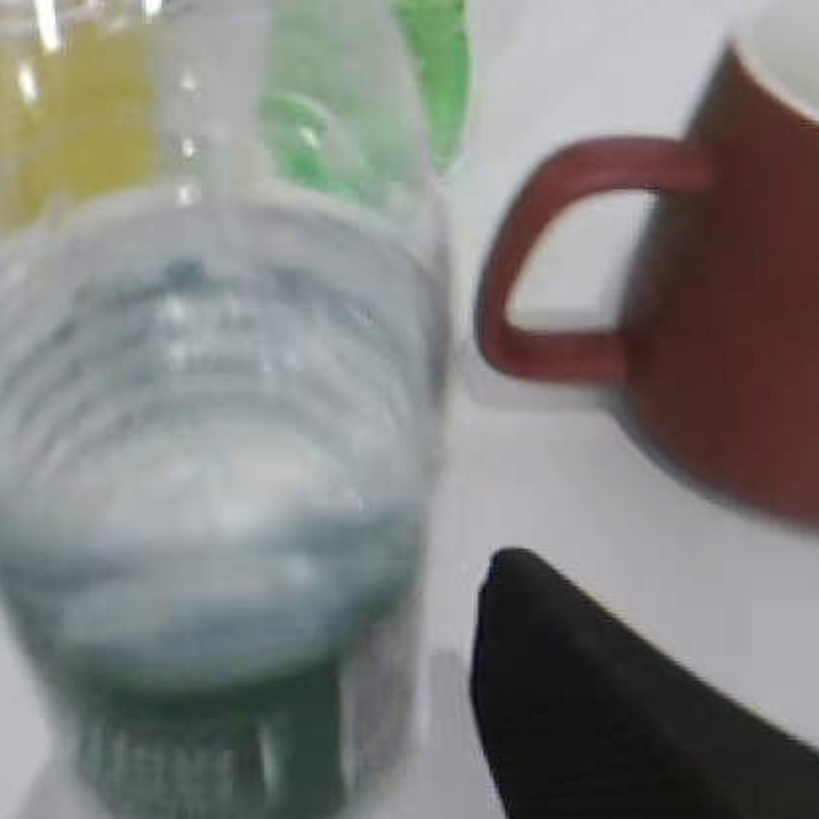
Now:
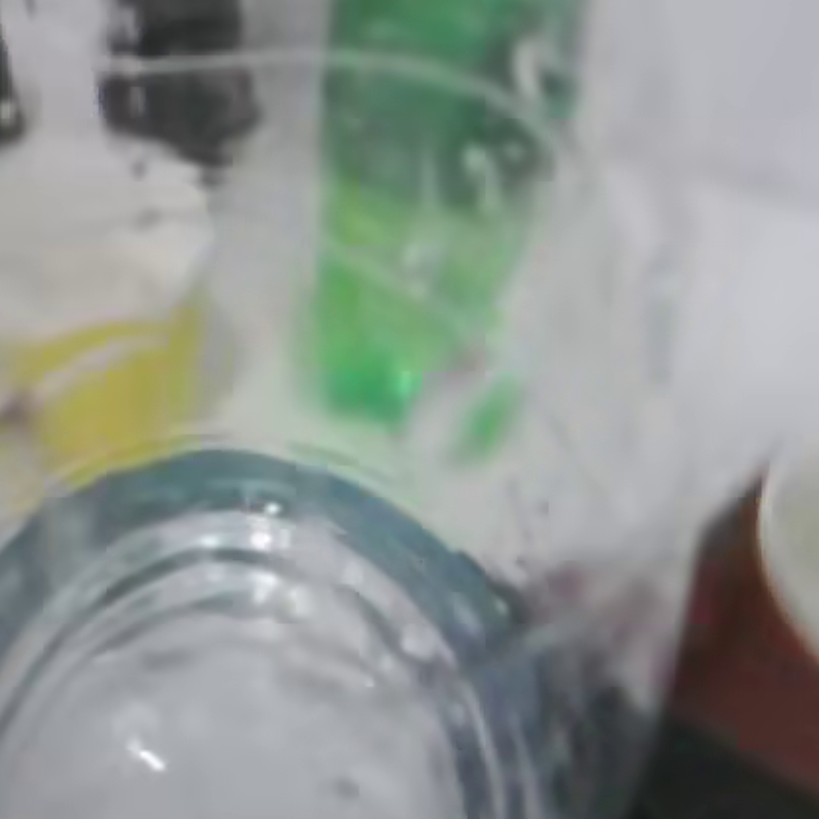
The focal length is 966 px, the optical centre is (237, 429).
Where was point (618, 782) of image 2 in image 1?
on the gripper
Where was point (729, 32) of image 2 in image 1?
out of view
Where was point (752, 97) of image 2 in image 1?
out of view
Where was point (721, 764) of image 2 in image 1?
on the gripper
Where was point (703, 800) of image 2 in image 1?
on the gripper
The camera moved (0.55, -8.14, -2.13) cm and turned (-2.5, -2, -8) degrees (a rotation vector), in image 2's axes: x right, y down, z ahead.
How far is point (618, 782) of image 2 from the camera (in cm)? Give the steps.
Match in image 1: it moves with the camera, so can't triangulate
Depth ≈ 7.5 cm
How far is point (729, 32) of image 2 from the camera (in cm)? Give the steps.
Match in image 1: out of view, so can't triangulate
Depth ≈ 37.6 cm
